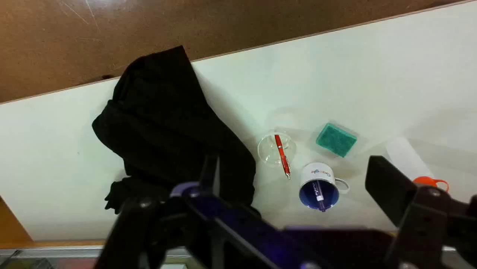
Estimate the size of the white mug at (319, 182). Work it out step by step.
Actual size ≈ 12.2 cm
Edge pixels: (316, 209), (323, 163)
Size in pixels = √((323 - 316)² + (209 - 163)²) = 47 px
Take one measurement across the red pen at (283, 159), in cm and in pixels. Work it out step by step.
Actual size ≈ 11.7 cm
Edge pixels: (276, 134), (289, 178)
Size in pixels = √((289 - 276)² + (178 - 134)²) = 46 px
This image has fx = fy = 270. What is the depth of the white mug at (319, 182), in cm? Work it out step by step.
Depth = focal length · actual size / size in pixels = 270 · 12.2 / 47 = 70.1 cm
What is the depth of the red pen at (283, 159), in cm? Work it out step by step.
Depth = focal length · actual size / size in pixels = 270 · 11.7 / 46 = 68.7 cm
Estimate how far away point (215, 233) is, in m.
0.09
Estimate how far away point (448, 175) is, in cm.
68.2
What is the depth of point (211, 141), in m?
0.69
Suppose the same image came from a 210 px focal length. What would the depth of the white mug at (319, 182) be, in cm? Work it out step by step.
Depth = focal length · actual size / size in pixels = 210 · 12.2 / 47 = 54.5 cm
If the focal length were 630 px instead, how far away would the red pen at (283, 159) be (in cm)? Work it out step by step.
Depth = focal length · actual size / size in pixels = 630 · 11.7 / 46 = 160.2 cm
